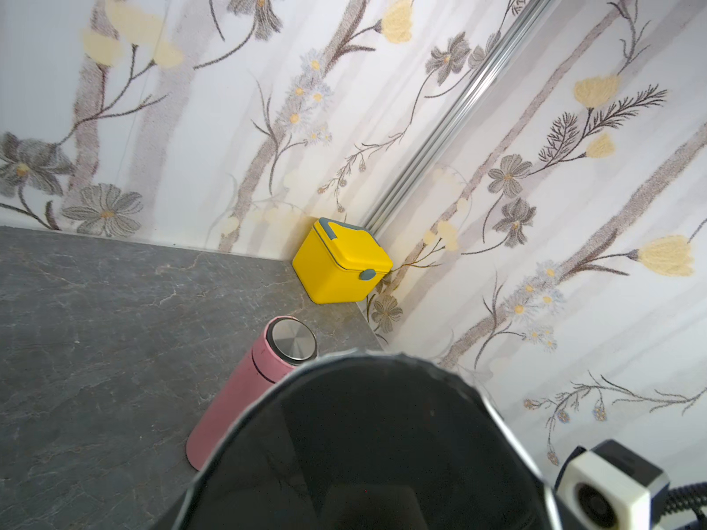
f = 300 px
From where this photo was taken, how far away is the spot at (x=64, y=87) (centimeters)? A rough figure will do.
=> 42 centimeters or so.
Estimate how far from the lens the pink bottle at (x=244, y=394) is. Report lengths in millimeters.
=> The pink bottle at (x=244, y=394) sits about 318 millimeters away.
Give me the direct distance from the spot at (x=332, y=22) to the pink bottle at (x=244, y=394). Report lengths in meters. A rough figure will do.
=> It comes to 0.57 meters.
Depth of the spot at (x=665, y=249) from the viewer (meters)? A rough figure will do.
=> The camera is 0.50 meters from the spot at (x=665, y=249).
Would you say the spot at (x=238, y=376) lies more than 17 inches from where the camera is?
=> No.
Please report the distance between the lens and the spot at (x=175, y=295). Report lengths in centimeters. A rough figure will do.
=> It's 54 centimeters away.
